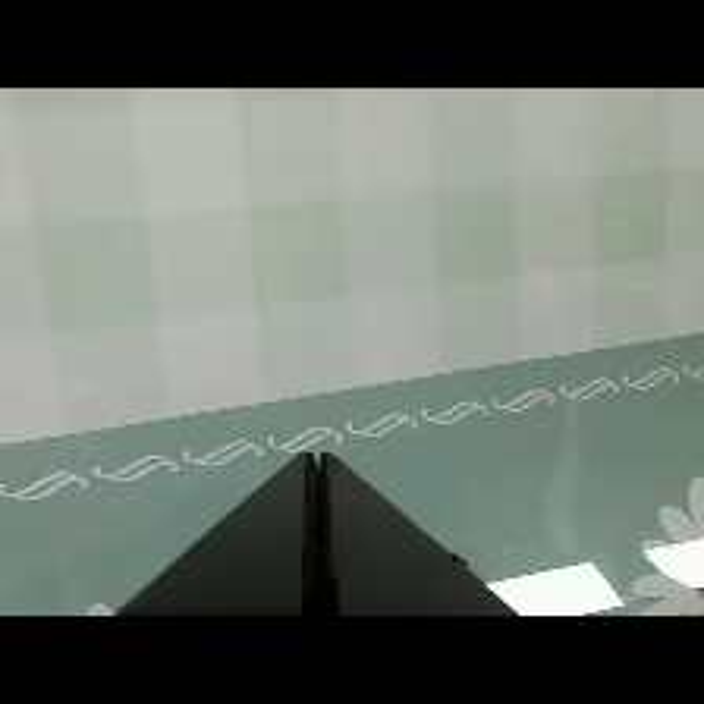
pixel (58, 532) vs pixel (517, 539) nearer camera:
pixel (58, 532)
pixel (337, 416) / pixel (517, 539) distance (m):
0.112
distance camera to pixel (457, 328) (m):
0.332
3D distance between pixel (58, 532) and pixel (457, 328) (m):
0.186
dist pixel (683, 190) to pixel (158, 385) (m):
0.256
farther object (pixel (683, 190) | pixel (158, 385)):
pixel (683, 190)
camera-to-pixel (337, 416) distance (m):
0.323
